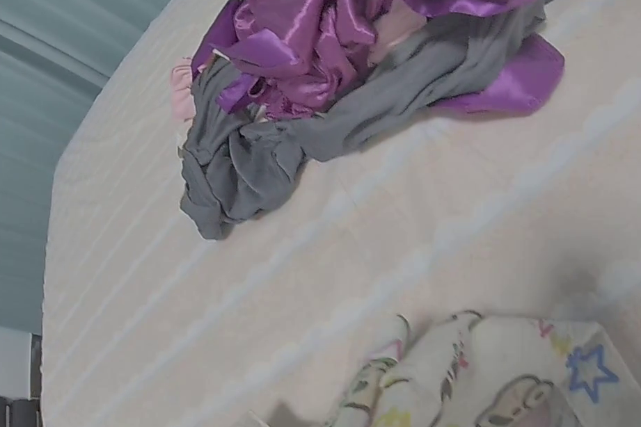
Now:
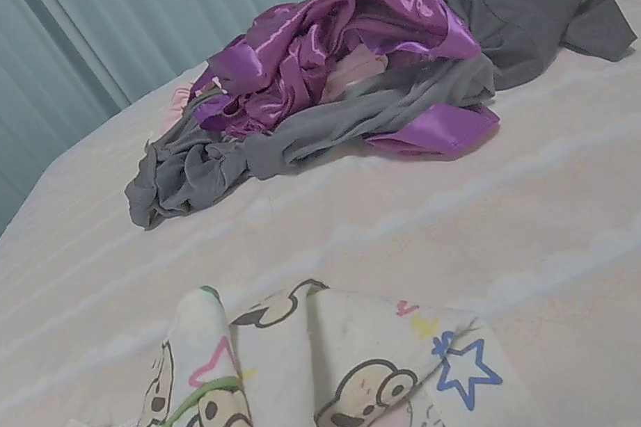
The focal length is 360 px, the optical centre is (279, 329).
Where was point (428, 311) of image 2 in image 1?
[561, 328]
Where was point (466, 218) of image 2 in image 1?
[561, 197]
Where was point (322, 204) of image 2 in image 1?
[407, 191]
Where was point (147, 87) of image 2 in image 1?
[114, 52]
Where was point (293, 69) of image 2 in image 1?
[333, 49]
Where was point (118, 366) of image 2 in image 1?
[267, 394]
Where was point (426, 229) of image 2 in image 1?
[525, 215]
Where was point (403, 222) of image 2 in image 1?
[500, 208]
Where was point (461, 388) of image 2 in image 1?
[587, 387]
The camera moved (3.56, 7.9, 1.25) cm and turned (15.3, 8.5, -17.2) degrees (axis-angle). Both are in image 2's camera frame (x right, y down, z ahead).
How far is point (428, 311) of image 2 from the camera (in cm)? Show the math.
In image 1: (561, 328)
Lens distortion: too large to triangulate
Estimated depth ~ 13.0 cm
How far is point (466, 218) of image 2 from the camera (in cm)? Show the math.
In image 1: (561, 197)
Lens distortion: too large to triangulate
Estimated depth ~ 17.5 cm
